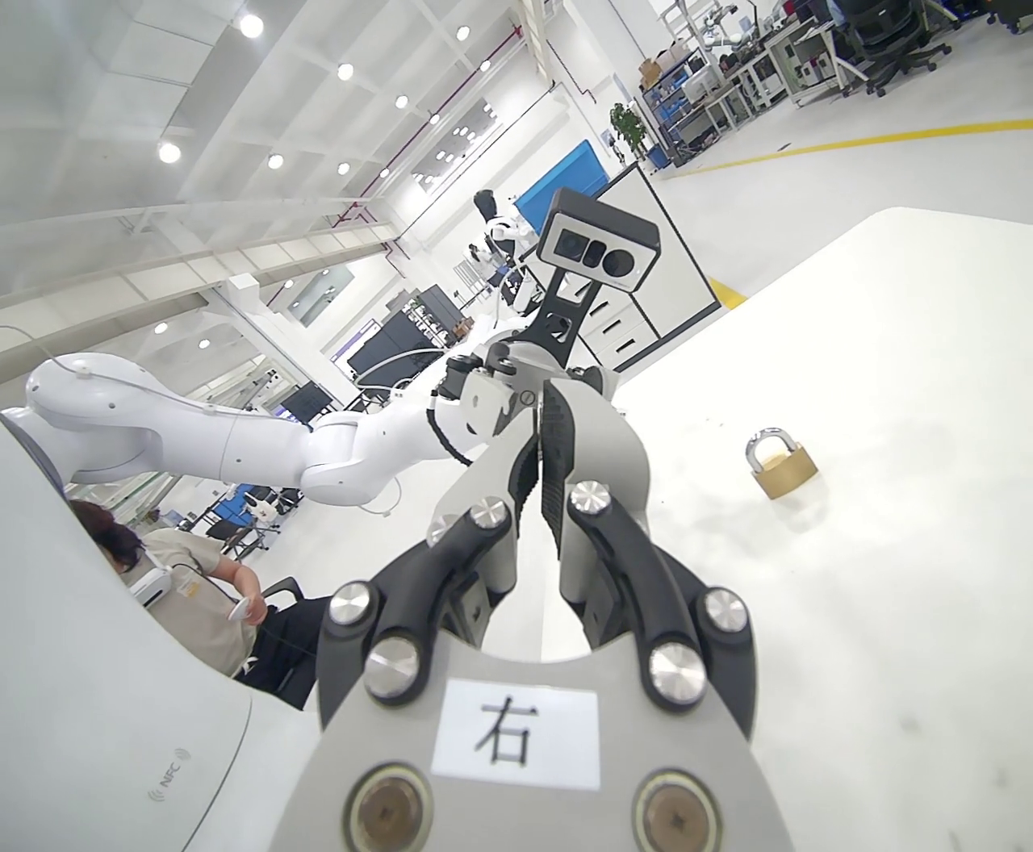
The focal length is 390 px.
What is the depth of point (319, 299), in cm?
584.0
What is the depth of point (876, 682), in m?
0.187
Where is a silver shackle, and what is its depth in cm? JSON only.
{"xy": [765, 433], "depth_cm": 29.8}
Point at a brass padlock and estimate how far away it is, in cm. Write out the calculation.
Location: (784, 471)
Edges: (753, 477), (799, 444)
Span in pixels = √((799 − 753)² + (477 − 444)²) = 57 px
Actual span ≈ 4.2 cm
Depth = focal length × actual span / span in pixels = 390 × 4.2 / 57 = 28.7 cm
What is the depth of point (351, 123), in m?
4.854
